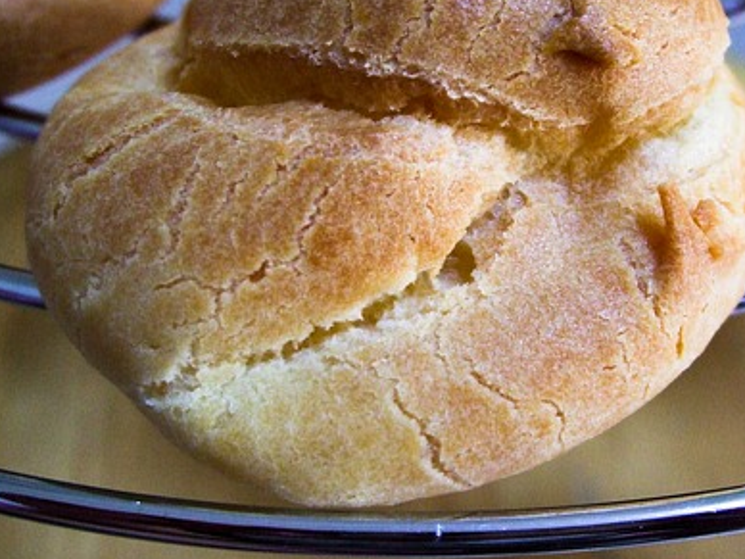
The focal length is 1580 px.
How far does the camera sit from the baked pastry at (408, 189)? 15.0 centimeters
